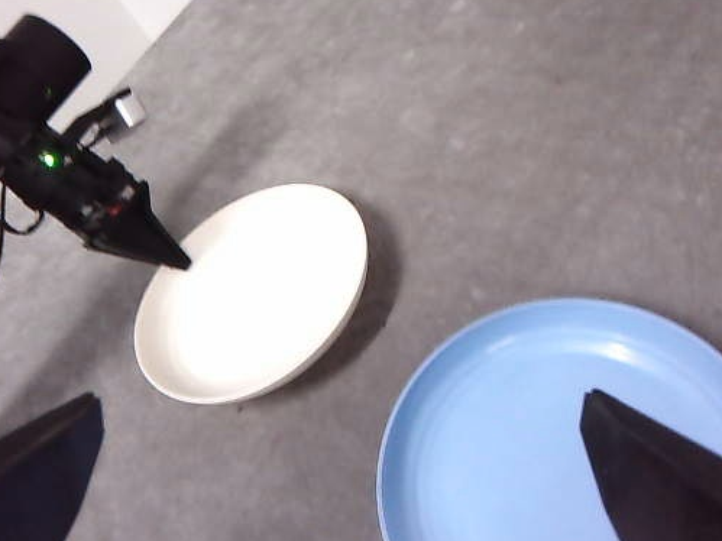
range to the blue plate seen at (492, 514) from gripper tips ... 0.266 m
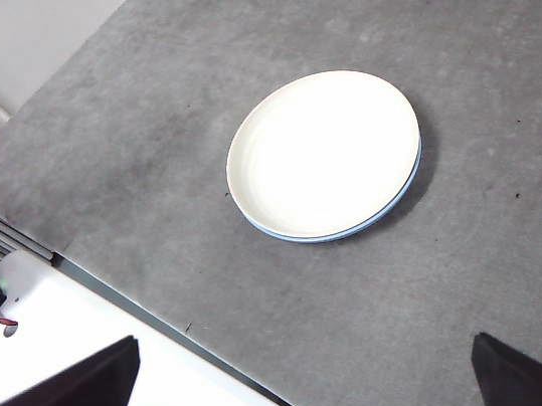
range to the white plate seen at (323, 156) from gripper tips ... 0.381 m
